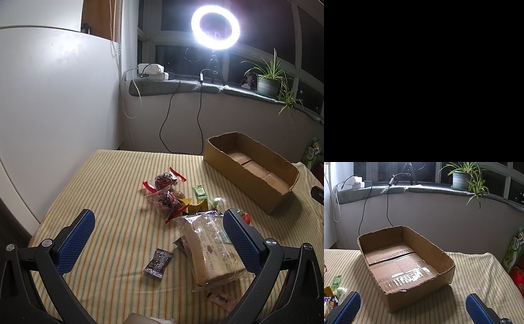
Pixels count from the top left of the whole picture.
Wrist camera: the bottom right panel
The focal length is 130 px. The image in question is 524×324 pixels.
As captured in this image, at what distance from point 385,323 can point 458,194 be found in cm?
63.5

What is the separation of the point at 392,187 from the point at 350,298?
62.0 cm

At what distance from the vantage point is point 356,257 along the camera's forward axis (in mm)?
364

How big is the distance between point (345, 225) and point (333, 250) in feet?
1.127

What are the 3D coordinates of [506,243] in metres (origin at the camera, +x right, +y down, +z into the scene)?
(0.574, -0.013, 0.744)

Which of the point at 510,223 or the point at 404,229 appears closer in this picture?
the point at 404,229

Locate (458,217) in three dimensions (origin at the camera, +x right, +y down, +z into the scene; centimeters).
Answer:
(18.9, -14.2, 67.2)

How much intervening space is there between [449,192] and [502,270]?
44.9 cm

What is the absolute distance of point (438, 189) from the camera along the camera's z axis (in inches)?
23.94

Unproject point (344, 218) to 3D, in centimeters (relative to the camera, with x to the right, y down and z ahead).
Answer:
(-47.0, -16.3, 64.2)

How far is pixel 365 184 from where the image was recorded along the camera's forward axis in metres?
0.616

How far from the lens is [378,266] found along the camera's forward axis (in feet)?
1.079

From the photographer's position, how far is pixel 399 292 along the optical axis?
18.9cm

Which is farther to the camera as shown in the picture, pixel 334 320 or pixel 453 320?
pixel 453 320

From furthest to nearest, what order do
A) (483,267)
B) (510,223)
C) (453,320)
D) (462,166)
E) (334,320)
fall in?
(510,223)
(462,166)
(483,267)
(453,320)
(334,320)

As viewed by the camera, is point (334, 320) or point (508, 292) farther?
point (508, 292)

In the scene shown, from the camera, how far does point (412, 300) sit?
224 millimetres

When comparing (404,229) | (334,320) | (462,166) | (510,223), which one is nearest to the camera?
(334,320)

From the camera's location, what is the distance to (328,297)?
0.201m

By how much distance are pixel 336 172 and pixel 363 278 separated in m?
0.736

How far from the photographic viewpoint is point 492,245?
754mm

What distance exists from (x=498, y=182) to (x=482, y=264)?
139.5 cm

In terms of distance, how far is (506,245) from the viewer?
29.65 inches
